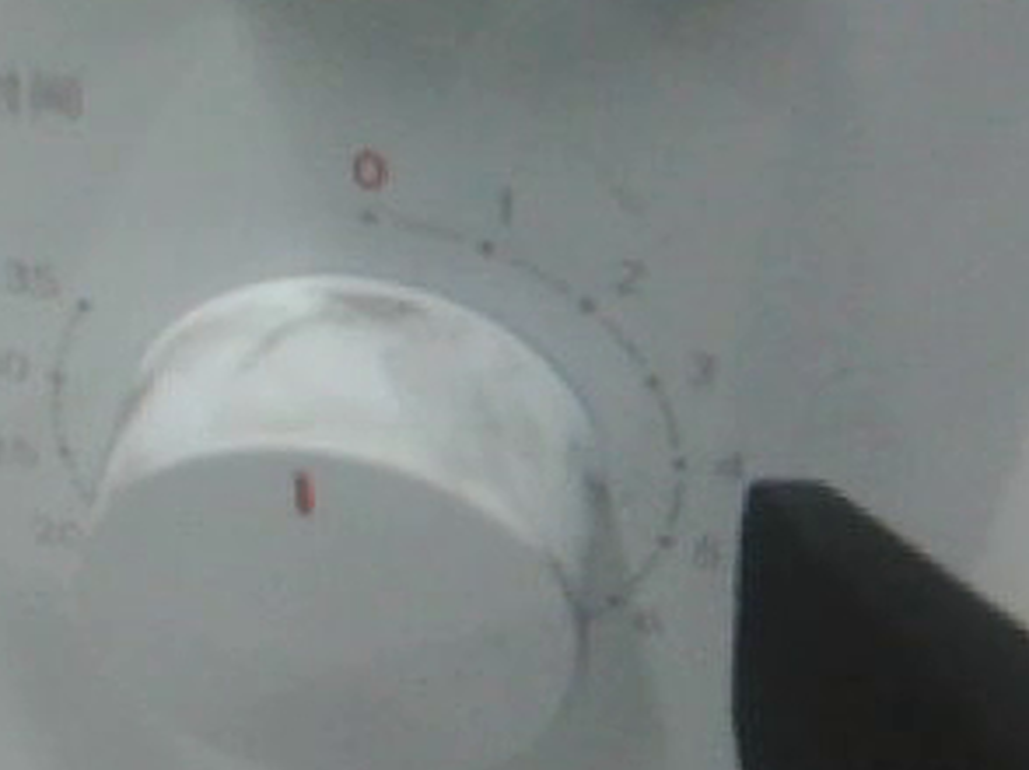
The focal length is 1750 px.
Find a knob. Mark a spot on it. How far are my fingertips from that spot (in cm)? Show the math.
Where the fingertips would meet: at (335, 756), depth ≈ 11.6 cm
Knob: at (348, 505), depth ≈ 11.2 cm
Forward = object depth - fingertip depth = 11.2 - 11.6 = -0.4 cm
Right of the fingertips ≈ 0.1 cm
Down from the fingertips ≈ -1.7 cm
Distance = sqrt(forward^2 + right^2 + down^2) = sqrt((-0.4)^2 + 0.1^2 + (-1.7)^2) = 1.7 cm
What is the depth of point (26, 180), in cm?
12.1
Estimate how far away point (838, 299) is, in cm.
11.5
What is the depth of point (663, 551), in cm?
13.2
